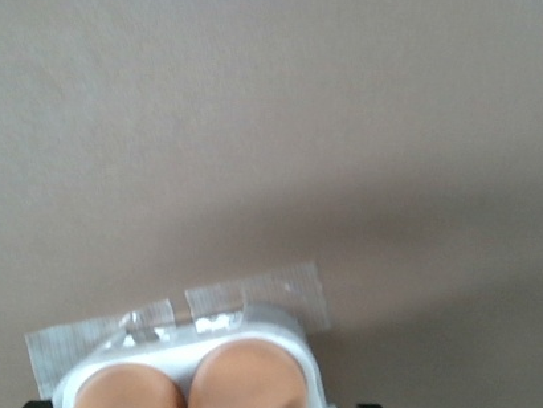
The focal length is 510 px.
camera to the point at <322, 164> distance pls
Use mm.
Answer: approx. 216 mm
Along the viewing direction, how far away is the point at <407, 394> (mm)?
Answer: approx. 225 mm
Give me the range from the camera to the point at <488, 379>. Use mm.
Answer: approx. 225 mm
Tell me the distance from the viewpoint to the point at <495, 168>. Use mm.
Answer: approx. 217 mm
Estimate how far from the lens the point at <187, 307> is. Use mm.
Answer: approx. 220 mm
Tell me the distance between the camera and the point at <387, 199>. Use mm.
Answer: approx. 217 mm
